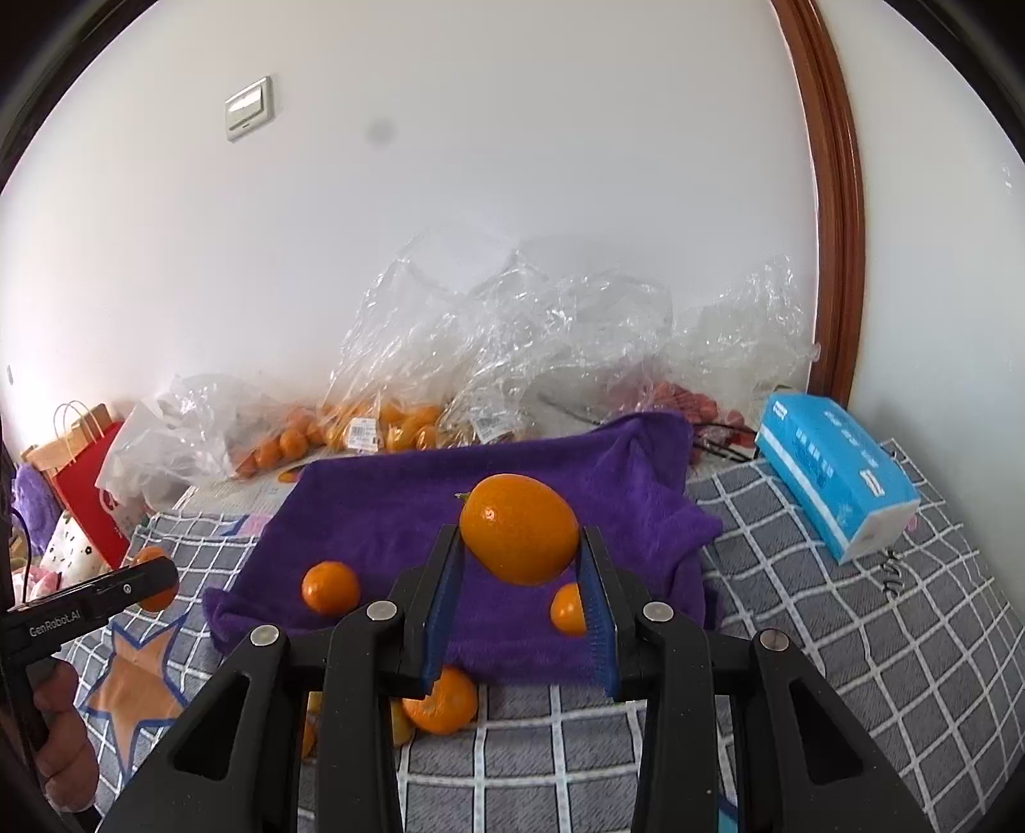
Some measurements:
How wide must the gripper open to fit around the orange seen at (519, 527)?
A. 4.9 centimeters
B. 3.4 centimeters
B
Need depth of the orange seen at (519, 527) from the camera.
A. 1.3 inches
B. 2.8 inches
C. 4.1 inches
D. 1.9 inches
C
